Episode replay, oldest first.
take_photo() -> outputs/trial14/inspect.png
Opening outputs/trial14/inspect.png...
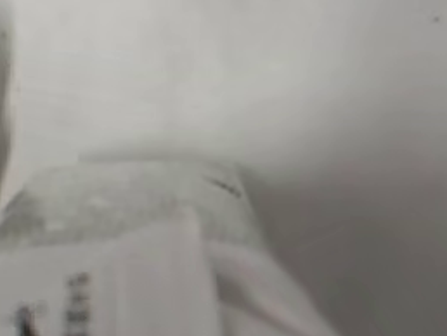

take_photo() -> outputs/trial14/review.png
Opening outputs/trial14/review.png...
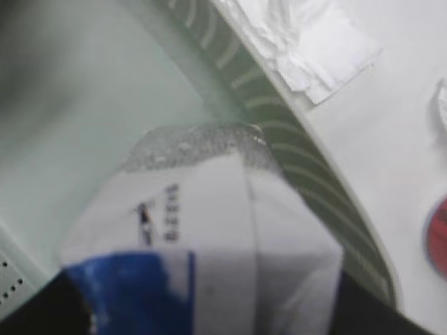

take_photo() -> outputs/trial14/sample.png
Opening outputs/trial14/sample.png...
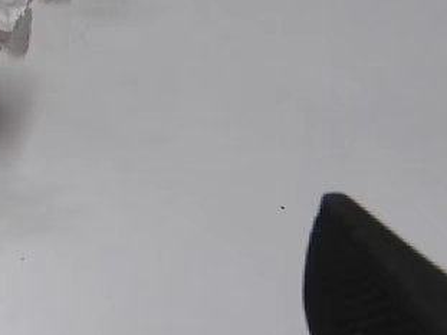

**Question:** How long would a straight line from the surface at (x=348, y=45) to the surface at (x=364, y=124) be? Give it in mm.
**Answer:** 60 mm

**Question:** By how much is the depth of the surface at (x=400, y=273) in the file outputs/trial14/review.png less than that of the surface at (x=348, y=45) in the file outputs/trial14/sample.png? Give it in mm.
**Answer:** 190 mm

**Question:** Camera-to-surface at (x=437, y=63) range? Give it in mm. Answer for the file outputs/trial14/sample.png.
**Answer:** 433 mm

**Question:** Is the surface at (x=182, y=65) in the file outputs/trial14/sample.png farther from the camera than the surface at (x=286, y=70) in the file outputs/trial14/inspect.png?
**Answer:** Yes

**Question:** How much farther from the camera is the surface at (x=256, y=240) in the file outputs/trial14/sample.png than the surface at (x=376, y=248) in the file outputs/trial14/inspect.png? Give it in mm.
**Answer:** 182 mm

